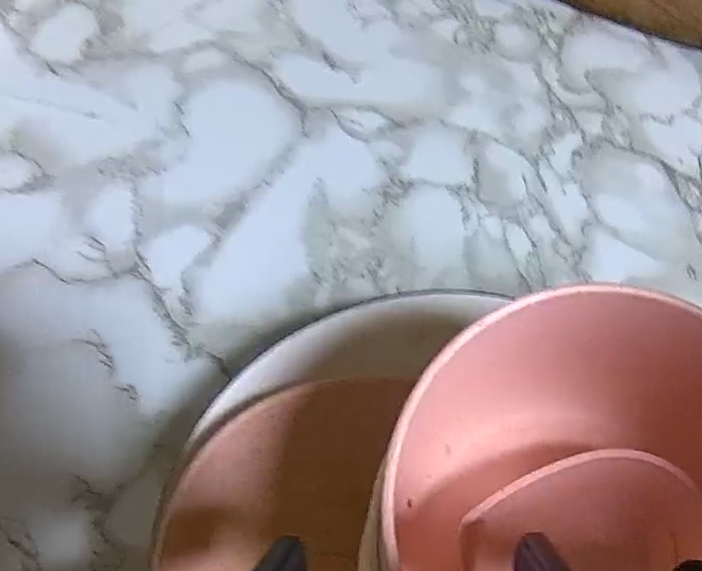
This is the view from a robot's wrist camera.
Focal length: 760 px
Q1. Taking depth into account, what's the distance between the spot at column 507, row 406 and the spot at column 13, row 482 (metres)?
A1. 0.170 m

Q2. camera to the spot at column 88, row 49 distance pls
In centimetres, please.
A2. 35.3 cm

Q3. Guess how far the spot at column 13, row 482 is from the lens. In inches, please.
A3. 9.3 in

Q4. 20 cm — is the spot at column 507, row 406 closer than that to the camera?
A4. yes

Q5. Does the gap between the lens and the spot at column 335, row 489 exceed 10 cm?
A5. yes

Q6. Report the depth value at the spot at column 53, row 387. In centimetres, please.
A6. 25.7 cm

